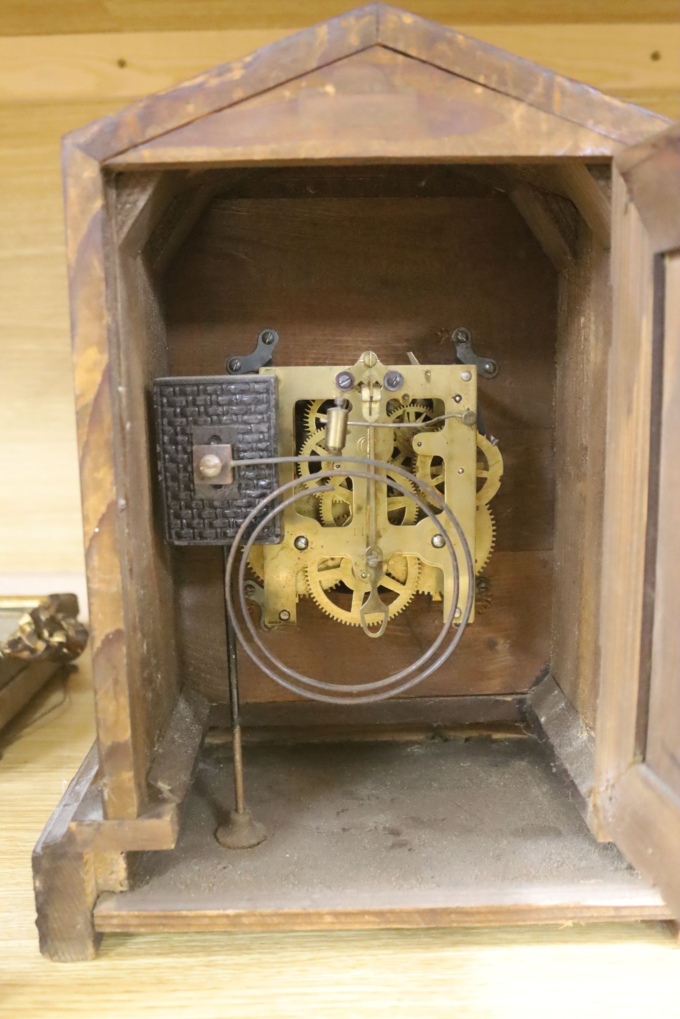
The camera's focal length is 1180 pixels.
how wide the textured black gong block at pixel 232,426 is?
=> ~0.046 metres
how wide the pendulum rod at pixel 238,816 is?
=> ~0.003 metres
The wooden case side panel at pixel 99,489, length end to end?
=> ~0.240 metres
